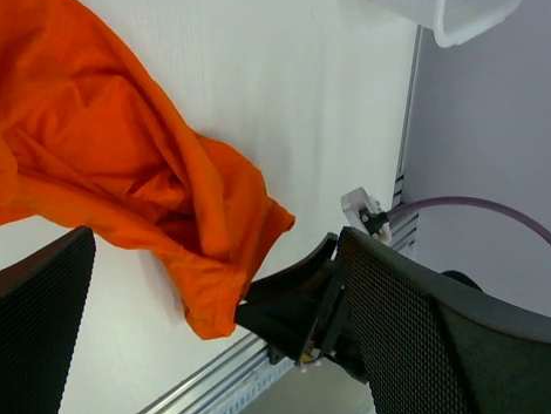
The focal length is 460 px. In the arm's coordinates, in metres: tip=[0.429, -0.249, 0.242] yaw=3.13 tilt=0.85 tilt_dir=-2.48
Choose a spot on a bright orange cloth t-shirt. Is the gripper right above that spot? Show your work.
Bright orange cloth t-shirt: at (1, 109)
Going straight down, the gripper lands at: (4, 116)
Gap right in the picture ≈ -0.001 m
Gap up in the picture ≈ 0.004 m
Picture right, in the arm's axes = (cos(yaw), sin(yaw)) = (cos(3.13), sin(3.13)) = (-1.000, 0.012)
Picture up, in the arm's axes = (-sin(yaw), cos(yaw)) = (-0.012, -1.000)
Move = gap right * picture right + gap up * picture up = -0.001 * (-1.000, 0.012) + 0.004 * (-0.012, -1.000) = (0.001, -0.004) m
New position = tip + move = (0.429, -0.249) + (0.001, -0.004) = (0.430, -0.253) m
Length of the move = sqrt(0.001^2 + (-0.004)^2) = 0.004 m
Lined up (within 0.02 m)? 0.004 < 0.02, so yes
